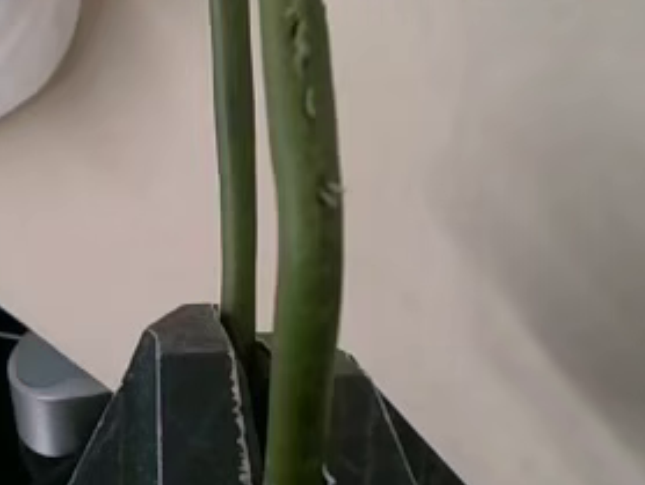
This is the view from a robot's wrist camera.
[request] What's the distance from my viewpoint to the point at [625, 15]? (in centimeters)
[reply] About 12.2 cm from the camera.
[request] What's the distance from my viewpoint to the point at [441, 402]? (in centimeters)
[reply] About 15.1 cm from the camera.
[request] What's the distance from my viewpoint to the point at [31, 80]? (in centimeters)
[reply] About 21.3 cm from the camera.
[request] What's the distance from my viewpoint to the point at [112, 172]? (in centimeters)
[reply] About 20.3 cm from the camera.
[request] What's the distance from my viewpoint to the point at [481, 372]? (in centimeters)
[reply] About 14.5 cm from the camera.
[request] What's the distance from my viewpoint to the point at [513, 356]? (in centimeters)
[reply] About 14.1 cm from the camera.
